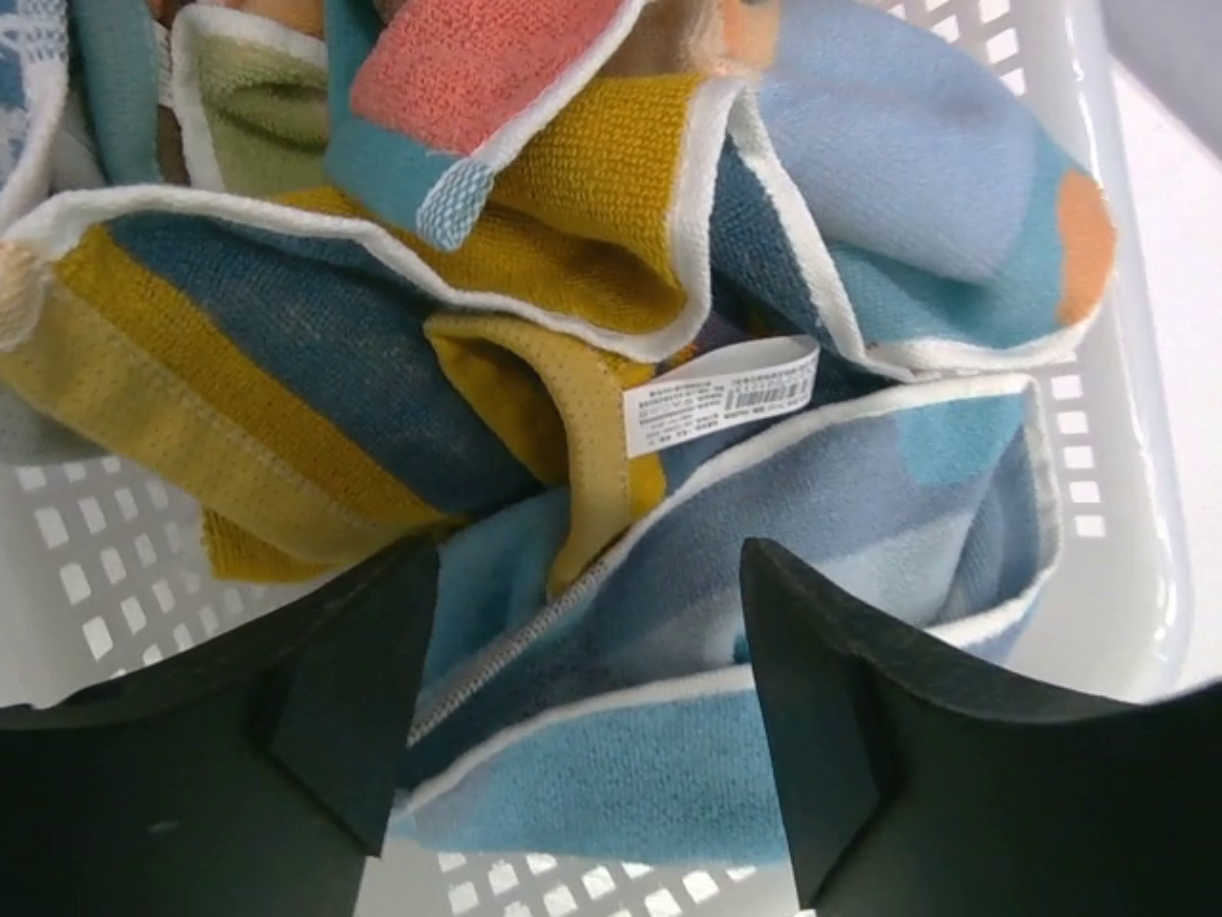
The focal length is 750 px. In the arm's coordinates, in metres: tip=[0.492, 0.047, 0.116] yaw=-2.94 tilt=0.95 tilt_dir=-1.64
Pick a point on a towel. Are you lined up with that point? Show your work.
Towel: pixel (587, 726)
Spot straight below the gripper: (584, 549)
Gap right in the picture ≈ -0.001 m
Gap up in the picture ≈ -0.035 m
Picture right, in the arm's axes = (cos(yaw), sin(yaw)) = (cos(-2.94), sin(-2.94)) = (-0.980, -0.200)
Picture up, in the arm's axes = (-sin(yaw), cos(yaw)) = (0.200, -0.980)
Move = gap right · picture right + gap up · picture up = -0.001 · (-0.980, -0.200) + (-0.035) · (0.200, -0.980) = (-0.006, 0.035) m
Target = tip + move = (0.492, 0.047) + (-0.006, 0.035) = (0.486, 0.082) m
Distance to move = √((-0.006)² + 0.035²) = 0.036 m
Lined up (within 0.02 m)? 0.036 ≥ 0.02, so no
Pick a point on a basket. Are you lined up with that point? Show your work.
Basket: pixel (121, 619)
Spot straight below the gripper: (584, 549)
Gap right in the picture ≈ -0.086 m
Gap up in the picture ≈ -0.012 m
Picture right, in the arm's axes = (cos(yaw), sin(yaw)) = (cos(-2.94), sin(-2.94)) = (-0.980, -0.200)
Picture up, in the arm's axes = (-sin(yaw), cos(yaw)) = (0.200, -0.980)
Move = gap right · picture right + gap up · picture up = -0.086 · (-0.980, -0.200) + (-0.012) · (0.200, -0.980) = (0.082, 0.029) m
Target = tip + move = (0.492, 0.047) + (0.082, 0.029) = (0.574, 0.076) m
Distance to move = √(0.082² + 0.029²) = 0.087 m
Lined up (within 0.02 m)? 0.087 ≥ 0.02, so no
